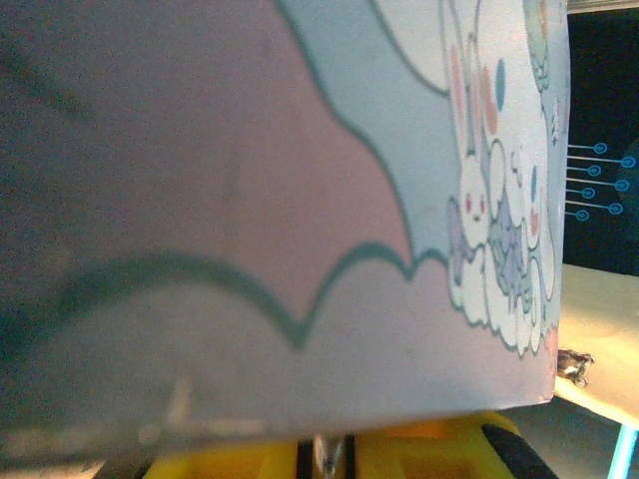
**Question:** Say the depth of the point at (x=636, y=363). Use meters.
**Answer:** 0.366 m

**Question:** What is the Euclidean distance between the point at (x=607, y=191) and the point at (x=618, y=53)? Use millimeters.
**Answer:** 225 mm

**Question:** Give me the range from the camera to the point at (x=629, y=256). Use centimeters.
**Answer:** 55.9 cm

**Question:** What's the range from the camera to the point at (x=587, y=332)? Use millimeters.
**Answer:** 387 mm

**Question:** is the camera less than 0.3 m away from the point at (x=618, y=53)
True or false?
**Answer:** False

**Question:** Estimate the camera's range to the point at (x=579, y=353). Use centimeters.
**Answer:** 39.5 cm

